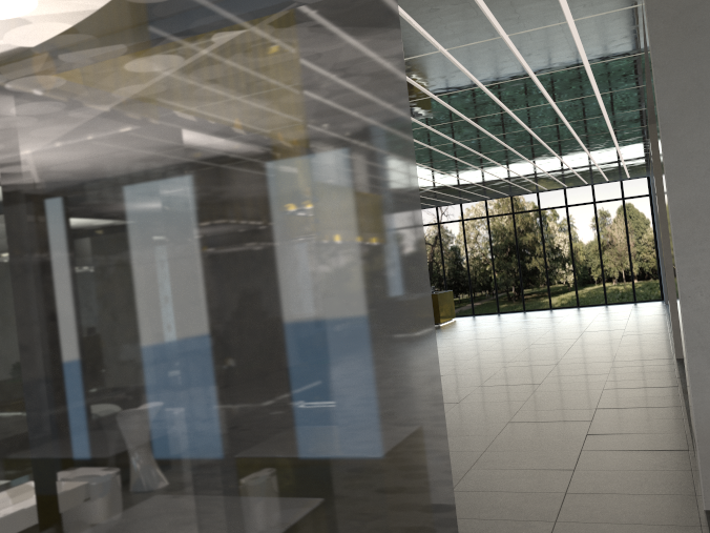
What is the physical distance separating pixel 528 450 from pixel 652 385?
6.42 m

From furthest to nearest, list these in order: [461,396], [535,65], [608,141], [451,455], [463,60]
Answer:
[608,141] > [461,396] > [535,65] > [463,60] > [451,455]

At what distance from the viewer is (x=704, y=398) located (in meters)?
9.87

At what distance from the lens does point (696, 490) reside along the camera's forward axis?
10668 mm

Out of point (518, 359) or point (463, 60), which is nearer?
point (463, 60)

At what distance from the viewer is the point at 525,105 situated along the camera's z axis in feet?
69.4

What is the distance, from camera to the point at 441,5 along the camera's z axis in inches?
479

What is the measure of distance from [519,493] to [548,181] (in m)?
33.3

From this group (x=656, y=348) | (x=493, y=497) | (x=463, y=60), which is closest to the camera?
(x=493, y=497)

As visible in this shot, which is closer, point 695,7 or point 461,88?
point 695,7

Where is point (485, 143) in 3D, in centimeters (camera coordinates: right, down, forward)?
(339, -335, 2669)

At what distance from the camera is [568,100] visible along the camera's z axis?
21339 mm

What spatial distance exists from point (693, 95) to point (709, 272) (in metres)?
1.71

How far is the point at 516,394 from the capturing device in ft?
62.3

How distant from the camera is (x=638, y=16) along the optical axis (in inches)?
575

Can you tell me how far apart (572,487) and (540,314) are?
34972mm

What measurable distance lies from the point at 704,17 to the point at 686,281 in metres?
2.51

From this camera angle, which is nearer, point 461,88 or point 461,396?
point 461,88

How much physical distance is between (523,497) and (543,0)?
636 centimetres

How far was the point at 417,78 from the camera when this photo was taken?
16.4m

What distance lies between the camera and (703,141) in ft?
32.3

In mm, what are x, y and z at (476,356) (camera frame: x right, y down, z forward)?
(3270, 2609, 27480)

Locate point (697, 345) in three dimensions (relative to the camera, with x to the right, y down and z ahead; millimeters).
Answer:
(3166, 780, 9873)
